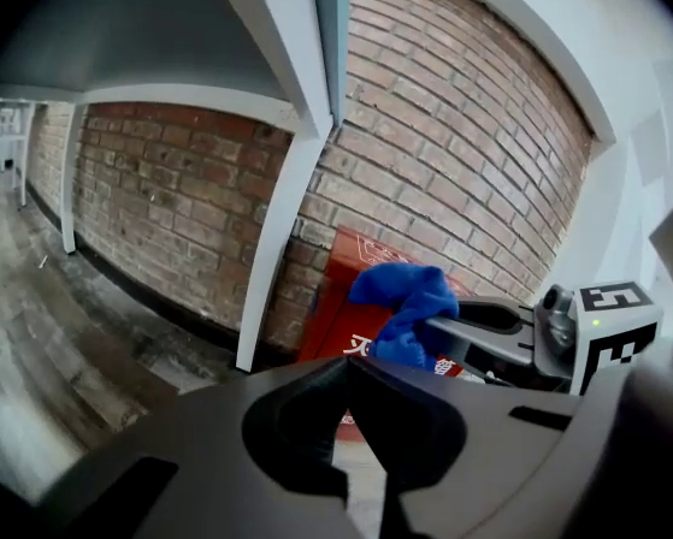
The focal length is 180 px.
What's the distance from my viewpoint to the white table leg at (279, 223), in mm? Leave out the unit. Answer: 352
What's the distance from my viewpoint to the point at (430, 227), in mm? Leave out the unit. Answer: 426
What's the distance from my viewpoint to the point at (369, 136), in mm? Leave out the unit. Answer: 350
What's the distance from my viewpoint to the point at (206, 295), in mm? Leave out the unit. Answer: 504
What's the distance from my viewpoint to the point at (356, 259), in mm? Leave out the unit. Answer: 240
